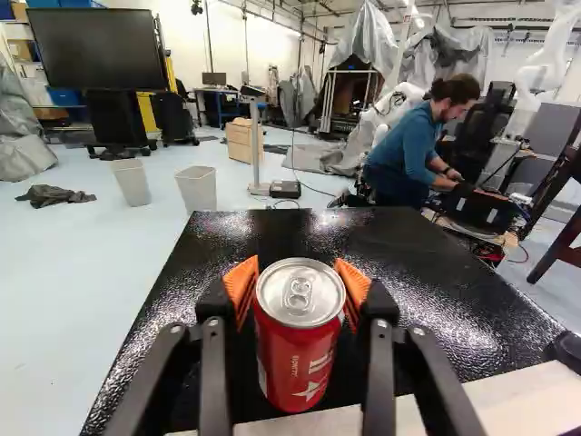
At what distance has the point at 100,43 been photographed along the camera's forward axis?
2545 millimetres

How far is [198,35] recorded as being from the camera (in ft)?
16.853

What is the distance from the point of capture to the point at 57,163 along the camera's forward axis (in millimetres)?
2930

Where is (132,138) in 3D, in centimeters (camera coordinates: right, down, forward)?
(-254.4, -136.8, 330.2)

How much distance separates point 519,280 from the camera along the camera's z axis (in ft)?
4.852

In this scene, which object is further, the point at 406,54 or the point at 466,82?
the point at 406,54

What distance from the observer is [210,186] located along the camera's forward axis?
76.84 inches

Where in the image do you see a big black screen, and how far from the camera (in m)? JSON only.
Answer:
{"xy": [95, 47], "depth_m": 2.559}

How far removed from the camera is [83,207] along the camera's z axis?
78.38 inches

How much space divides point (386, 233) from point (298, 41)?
29.997 feet

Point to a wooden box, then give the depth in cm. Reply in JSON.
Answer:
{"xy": [239, 146], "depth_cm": 338.7}

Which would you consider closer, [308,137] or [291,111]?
[308,137]

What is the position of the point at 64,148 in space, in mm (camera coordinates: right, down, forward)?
(-4024, -1359, 3621)

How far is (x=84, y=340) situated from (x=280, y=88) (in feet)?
23.736

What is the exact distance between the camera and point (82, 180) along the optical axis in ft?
8.233

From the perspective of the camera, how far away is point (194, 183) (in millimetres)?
1843

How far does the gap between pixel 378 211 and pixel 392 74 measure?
336.8 cm

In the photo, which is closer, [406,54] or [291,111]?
[406,54]

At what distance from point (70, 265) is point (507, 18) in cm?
867.7
